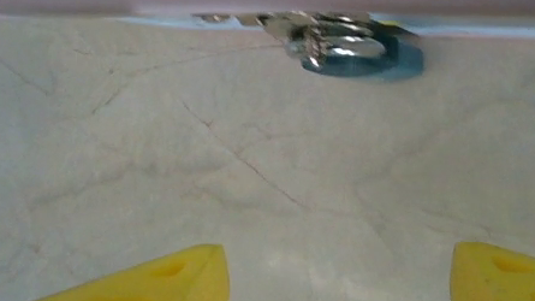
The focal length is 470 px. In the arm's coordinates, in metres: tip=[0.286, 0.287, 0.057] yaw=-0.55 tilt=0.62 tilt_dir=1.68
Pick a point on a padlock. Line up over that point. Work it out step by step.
Padlock: pixel (354, 52)
Spot straight below the gripper: (400, 216)
Offset right in the image ≈ 0.001 m
Offset up in the image ≈ 0.043 m
Image right, in the arm's axes = (cos(yaw), sin(yaw)) = (cos(-0.55), sin(-0.55)) = (0.853, -0.523)
Image up, in the arm's axes = (-sin(yaw), cos(yaw)) = (0.523, 0.853)
Move = offset right × image right + offset up × image up = 0.001 × (0.853, -0.523) + 0.043 × (0.523, 0.853) = (0.023, 0.036) m
Target = tip + move = (0.286, 0.287) + (0.023, 0.036) = (0.309, 0.323) m
Distance to move = √(0.023² + 0.036²) = 0.043 m
Lined up to begin with (within 0.02 m)? 0.043 ≥ 0.02, so no
